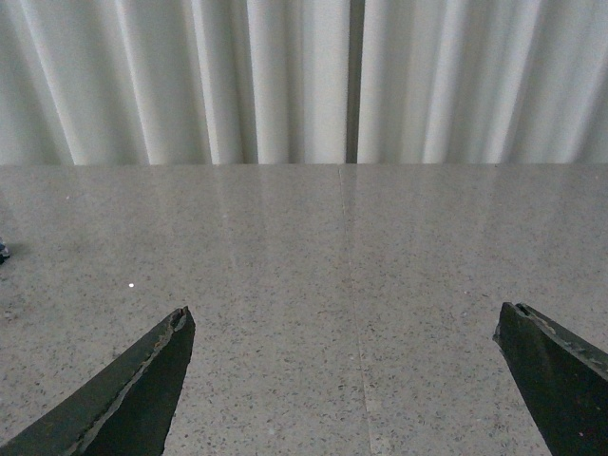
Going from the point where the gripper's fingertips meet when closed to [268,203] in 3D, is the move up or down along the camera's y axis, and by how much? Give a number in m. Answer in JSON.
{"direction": "up", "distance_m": 0.063}

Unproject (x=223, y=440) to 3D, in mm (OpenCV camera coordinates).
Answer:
(-51, 131, 236)

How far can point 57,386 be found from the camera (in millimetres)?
272

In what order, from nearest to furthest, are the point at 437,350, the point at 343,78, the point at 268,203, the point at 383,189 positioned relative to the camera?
the point at 437,350
the point at 268,203
the point at 383,189
the point at 343,78

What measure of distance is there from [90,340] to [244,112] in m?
0.482

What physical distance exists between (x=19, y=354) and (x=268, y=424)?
0.211m

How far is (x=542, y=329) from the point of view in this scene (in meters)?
0.084

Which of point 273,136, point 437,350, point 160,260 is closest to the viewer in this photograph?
point 437,350

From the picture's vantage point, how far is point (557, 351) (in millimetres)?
79

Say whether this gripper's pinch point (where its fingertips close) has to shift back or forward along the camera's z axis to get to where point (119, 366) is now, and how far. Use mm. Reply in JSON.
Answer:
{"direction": "back", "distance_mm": 26}

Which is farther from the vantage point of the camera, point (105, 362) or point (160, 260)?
point (160, 260)

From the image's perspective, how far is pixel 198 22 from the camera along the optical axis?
57.2cm

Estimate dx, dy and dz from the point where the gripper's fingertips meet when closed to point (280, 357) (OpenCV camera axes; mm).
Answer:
(-26, 75, 193)

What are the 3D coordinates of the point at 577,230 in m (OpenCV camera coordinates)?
(0.334, -0.003, 0.458)

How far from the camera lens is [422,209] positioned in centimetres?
51.3

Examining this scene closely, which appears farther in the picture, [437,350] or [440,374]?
[437,350]

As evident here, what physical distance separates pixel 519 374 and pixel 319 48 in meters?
0.598

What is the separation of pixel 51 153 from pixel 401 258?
70.3 centimetres

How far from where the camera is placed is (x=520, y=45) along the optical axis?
0.577 m

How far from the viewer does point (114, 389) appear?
68 millimetres

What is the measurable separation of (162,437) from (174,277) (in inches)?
12.45

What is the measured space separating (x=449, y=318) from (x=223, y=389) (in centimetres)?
19.7

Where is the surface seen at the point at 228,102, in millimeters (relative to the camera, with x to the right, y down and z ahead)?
(-131, -225, 652)

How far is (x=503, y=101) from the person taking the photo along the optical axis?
24.70 inches

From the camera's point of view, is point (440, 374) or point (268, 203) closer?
point (440, 374)

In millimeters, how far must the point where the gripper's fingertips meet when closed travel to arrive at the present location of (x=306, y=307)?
247

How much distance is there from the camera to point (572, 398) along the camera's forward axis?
0.076m
